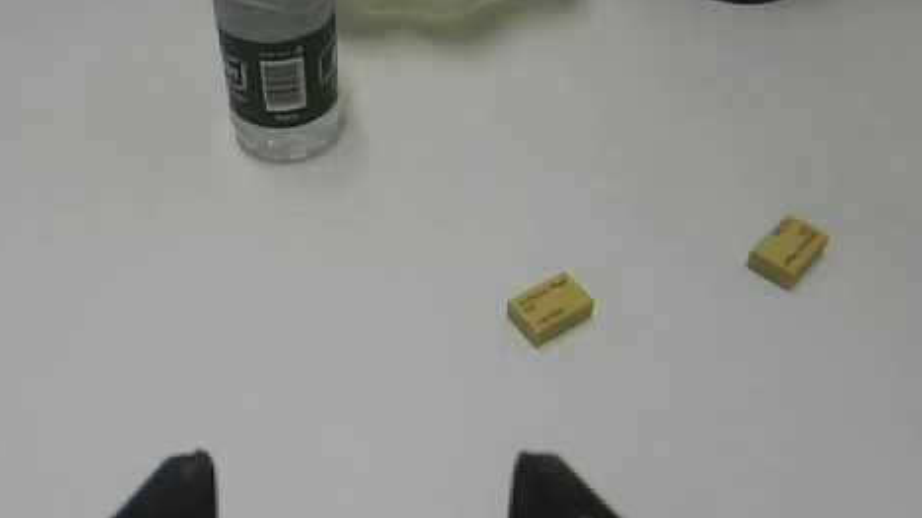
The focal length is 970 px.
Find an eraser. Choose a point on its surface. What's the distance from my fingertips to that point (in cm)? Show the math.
Where the fingertips would meet: at (355, 515), depth ≈ 12.0 cm
Eraser: at (559, 303), depth ≈ 42.6 cm
Forward = object depth - fingertip depth = 42.6 - 12.0 = 30.6 cm
Right of the fingertips ≈ 9.5 cm
Down from the fingertips ≈ -1.3 cm
Straight-line distance = sqrt(forward^2 + right^2 + down^2) = sqrt(30.6^2 + 9.5^2 + (-1.3)^2) = 32.1 cm
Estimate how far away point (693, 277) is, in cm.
44.6
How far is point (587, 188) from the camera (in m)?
0.487
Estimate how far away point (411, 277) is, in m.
0.453
